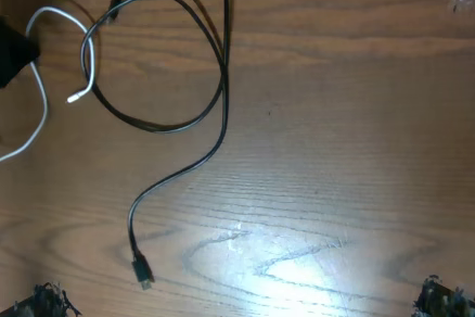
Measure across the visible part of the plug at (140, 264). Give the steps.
Actual size: about 5.2 cm
Edges: (135, 250), (149, 288)
Apparent size = sqrt((149 - 135)^2 + (288 - 250)^2) = 40 px
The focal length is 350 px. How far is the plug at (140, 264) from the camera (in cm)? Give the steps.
Depth = focal length * actual size / apparent size = 350 * 5.2 / 40 = 45.5 cm
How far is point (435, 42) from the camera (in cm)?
31.2
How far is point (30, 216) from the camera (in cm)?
47.9
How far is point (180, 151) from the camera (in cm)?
40.0
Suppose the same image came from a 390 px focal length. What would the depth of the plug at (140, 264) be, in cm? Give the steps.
Depth = focal length * actual size / apparent size = 390 * 5.2 / 40 = 50.7 cm
